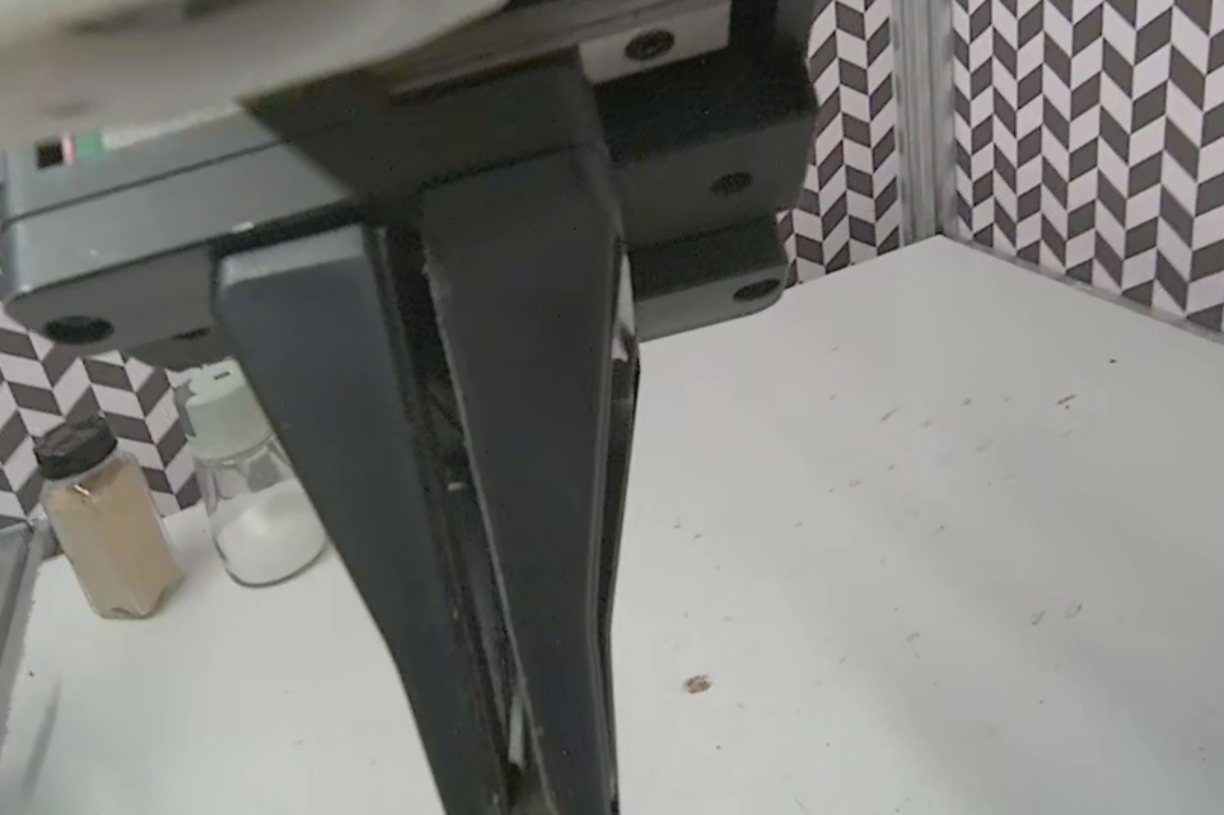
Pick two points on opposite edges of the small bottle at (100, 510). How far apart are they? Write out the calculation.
True size ≈ 11.5 cm
Edge pixels: (66, 422), (142, 616)
Size in the image = √((142 - 66)² + (616 - 422)²) = 208 px
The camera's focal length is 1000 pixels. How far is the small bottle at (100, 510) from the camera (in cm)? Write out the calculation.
Depth = focal length × true size / size in the image = 1000 × 11.5 / 208 = 55.3 cm
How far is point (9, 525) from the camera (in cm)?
73.8
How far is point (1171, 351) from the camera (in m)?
0.588
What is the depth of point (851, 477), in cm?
55.3
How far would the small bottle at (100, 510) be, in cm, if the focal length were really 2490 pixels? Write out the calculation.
Depth = focal length × true size / size in the image = 2490 × 11.5 / 208 = 137.7 cm
